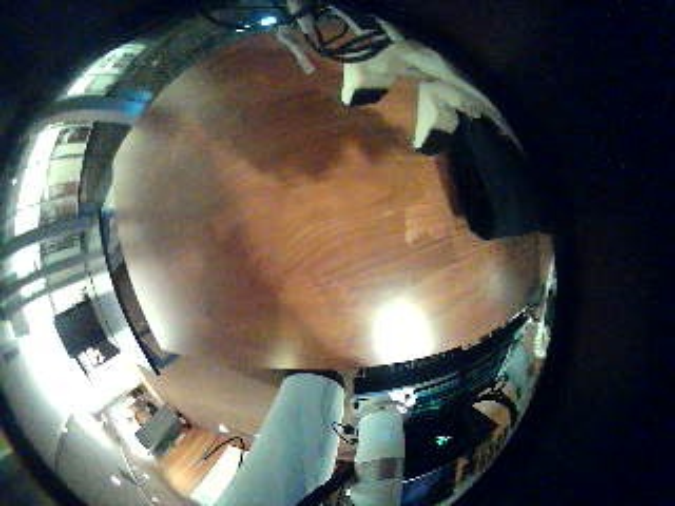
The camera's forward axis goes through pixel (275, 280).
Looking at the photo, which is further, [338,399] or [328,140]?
[338,399]

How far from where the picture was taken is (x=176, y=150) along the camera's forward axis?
17.0 cm

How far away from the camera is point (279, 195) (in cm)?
14.6

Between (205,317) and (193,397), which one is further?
(193,397)

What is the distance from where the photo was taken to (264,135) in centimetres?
13.0

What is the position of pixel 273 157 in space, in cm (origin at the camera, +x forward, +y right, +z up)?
(13.5, -0.1, 12.6)

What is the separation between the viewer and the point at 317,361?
0.189m

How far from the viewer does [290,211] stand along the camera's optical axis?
5.81 inches

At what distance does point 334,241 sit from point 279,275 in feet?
0.220

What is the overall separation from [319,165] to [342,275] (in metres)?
0.108

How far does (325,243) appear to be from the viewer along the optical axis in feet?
0.475

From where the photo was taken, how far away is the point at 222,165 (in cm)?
15.5

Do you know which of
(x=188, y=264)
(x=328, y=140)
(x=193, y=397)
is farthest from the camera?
(x=193, y=397)

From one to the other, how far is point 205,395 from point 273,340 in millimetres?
2819

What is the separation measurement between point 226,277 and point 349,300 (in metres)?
0.148

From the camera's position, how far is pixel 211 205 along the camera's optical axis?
0.176 meters

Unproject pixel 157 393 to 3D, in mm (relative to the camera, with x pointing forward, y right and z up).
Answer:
(3638, -3827, -3685)

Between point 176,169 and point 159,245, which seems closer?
point 176,169

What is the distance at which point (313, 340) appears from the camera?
0.596ft

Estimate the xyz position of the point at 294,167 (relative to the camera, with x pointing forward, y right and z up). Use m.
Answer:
(0.132, 0.019, 0.110)

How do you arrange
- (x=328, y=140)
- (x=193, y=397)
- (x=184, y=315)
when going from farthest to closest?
(x=193, y=397) → (x=184, y=315) → (x=328, y=140)

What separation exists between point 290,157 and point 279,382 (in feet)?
5.272

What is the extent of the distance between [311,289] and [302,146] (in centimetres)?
14.6
